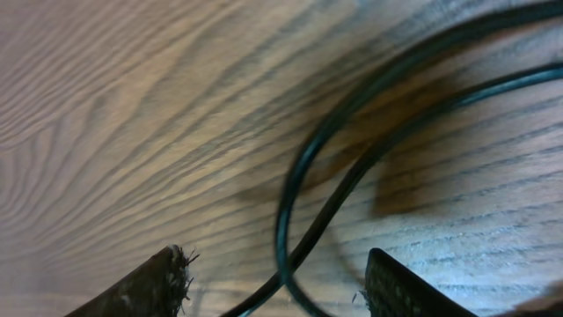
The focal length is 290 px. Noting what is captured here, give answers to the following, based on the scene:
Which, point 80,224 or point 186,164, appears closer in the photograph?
point 186,164

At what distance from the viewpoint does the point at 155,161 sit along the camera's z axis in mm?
155

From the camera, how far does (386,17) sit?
93mm

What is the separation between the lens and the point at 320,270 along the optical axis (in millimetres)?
131

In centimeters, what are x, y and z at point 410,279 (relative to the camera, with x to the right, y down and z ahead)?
(3.3, 3.1, 7.1)

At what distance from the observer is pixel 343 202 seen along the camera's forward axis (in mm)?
117

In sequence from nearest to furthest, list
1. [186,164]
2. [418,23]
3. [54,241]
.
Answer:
[418,23] < [186,164] < [54,241]

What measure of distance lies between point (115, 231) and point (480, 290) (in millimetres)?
200

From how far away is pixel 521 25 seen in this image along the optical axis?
0.265 ft

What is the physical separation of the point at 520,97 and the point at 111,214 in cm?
21.4

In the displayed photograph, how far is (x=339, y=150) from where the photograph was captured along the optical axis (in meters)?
0.11

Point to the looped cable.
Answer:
(283, 211)

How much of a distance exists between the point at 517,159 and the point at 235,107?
0.341ft

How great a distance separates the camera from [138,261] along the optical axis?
18.6 cm

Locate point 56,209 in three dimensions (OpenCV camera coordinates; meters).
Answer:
(-0.164, 0.038, 0.209)

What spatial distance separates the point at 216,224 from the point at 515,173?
12.6 cm

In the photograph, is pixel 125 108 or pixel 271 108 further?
pixel 125 108

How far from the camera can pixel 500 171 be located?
9.2cm
